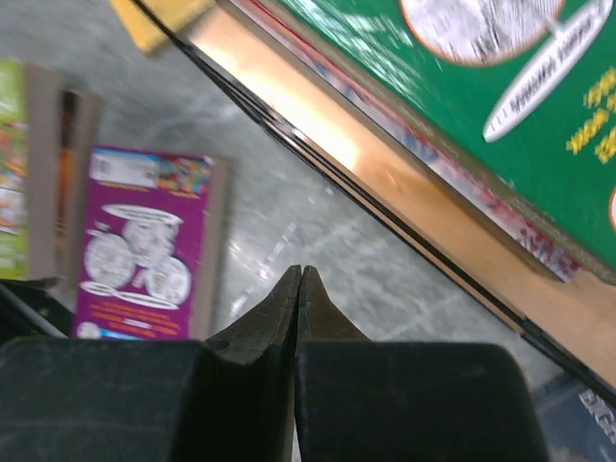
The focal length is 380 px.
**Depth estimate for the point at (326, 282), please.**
~349 mm

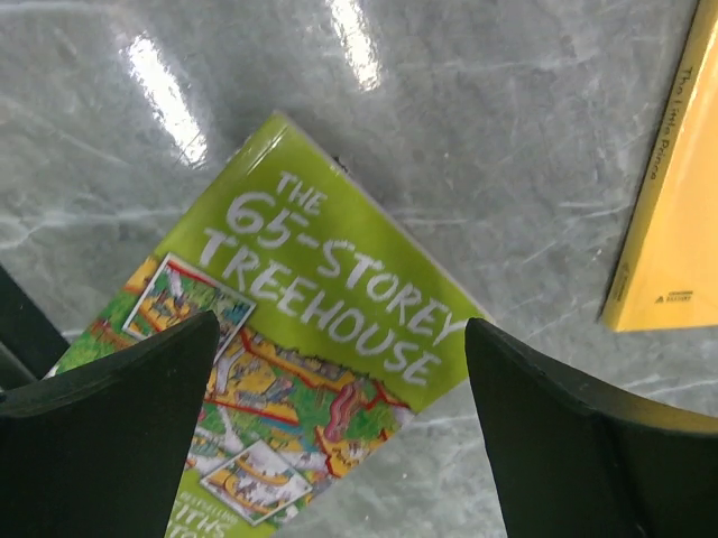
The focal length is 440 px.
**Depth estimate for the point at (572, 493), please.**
~75 mm

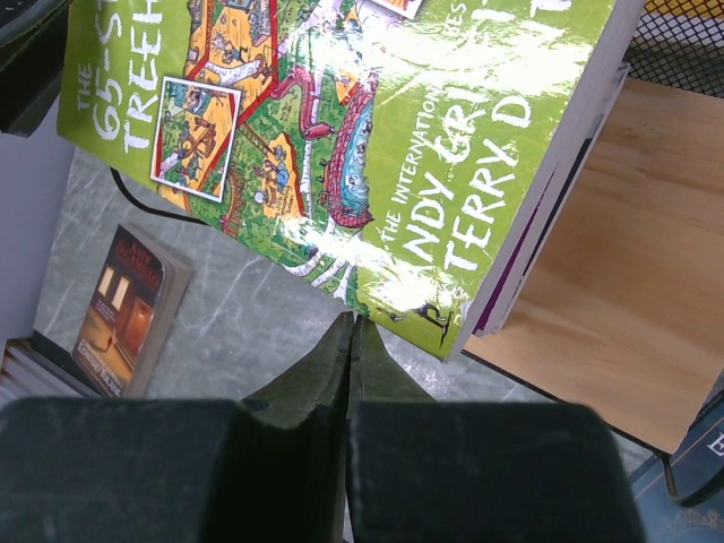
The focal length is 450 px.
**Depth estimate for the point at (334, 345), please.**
~111 mm

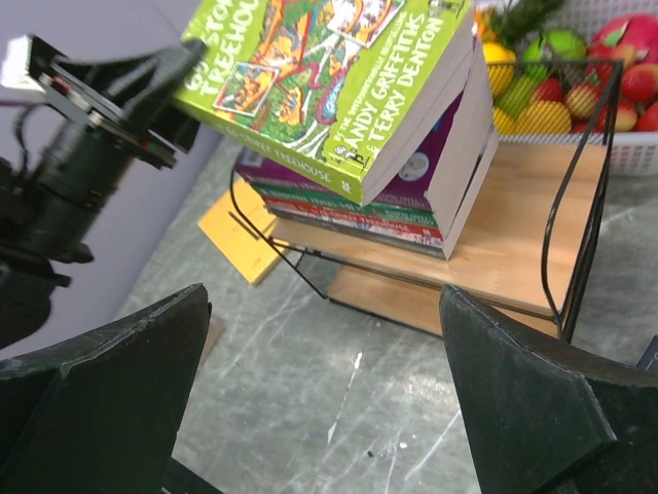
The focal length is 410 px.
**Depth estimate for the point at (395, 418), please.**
~451 mm

